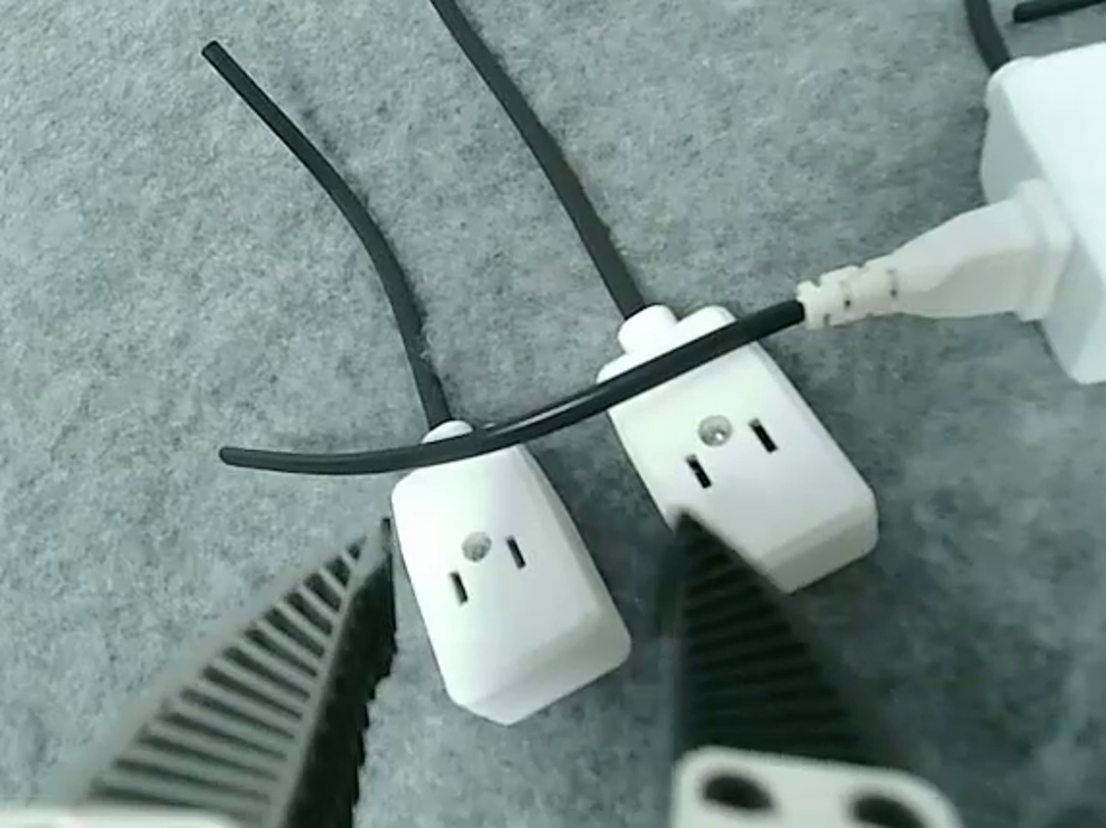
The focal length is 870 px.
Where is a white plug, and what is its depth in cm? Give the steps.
Pixel: (524, 626)
Edges: (439, 465), (557, 700)
Apparent size = √((557 − 439)² + (700 − 465)²) = 263 px
Real size ≈ 4.8 cm
Depth = focal length × real size / apparent size = 870 × 4.8 / 263 = 15.9 cm
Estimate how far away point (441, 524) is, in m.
0.162
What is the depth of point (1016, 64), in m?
0.145
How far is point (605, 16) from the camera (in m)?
0.217
